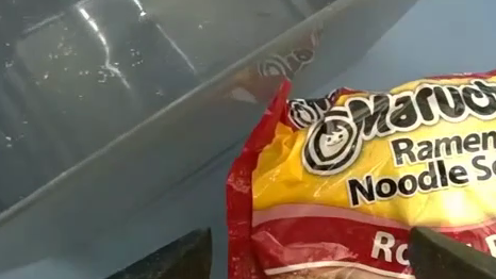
To get my fingers lined up with the red-pink roast beef packet seen at (417, 190), which way and how far do I move sideways? Round it. Reply in plain English.

The lateral shift required before the jaws line up with the red-pink roast beef packet seen at (417, 190) is 0.03 meters right.

In the wrist camera's image, what's the vertical gap between the red-pink roast beef packet seen at (417, 190) and the gripper's pointing direction? Round it. Reply in plain English.

In the end effector frame, the vertical misalignment between the approach axis and the red-pink roast beef packet seen at (417, 190) is 0.02 meters up.

Depth to the red-pink roast beef packet seen at (417, 190), please. Round it. Reply in plain English.

The camera sees the red-pink roast beef packet seen at (417, 190) at a depth of 0.10 meters.

